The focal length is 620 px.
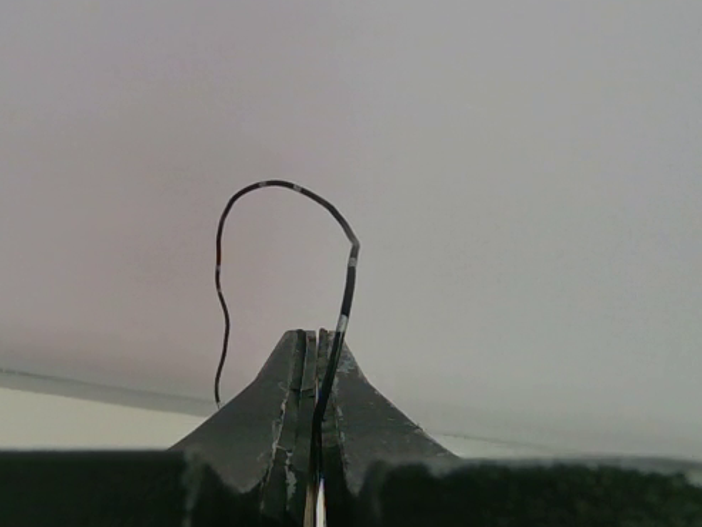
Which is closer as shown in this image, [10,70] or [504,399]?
[10,70]

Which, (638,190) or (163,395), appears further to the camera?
(163,395)

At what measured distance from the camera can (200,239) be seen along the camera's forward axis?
35.6 centimetres

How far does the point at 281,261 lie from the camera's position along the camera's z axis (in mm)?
366

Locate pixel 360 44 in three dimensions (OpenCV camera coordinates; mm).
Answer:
(4, -99, 280)

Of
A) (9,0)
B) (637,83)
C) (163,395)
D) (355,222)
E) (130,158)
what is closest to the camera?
(9,0)

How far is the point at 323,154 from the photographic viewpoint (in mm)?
317

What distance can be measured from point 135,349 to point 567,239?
290 millimetres

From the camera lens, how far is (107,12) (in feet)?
0.890

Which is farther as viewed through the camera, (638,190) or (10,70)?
(638,190)

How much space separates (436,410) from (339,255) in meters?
0.171

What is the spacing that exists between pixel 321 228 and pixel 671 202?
7.42 inches

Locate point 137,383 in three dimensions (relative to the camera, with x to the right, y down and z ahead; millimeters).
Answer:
(-158, 89, 449)

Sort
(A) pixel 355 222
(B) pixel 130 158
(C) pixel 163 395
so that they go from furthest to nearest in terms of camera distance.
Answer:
(C) pixel 163 395 > (A) pixel 355 222 > (B) pixel 130 158

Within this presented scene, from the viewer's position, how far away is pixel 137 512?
31mm

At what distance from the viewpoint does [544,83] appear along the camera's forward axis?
29.1cm

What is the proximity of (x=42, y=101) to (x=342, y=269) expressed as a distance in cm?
18.4

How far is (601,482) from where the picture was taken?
3.3 centimetres

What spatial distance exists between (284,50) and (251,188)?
78mm

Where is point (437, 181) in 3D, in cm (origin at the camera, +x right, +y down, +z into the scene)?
(4.5, -4.3, 32.7)

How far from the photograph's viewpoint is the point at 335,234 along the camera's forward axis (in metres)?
0.352

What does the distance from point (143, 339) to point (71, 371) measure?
0.073m

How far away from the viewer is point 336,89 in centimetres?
29.4
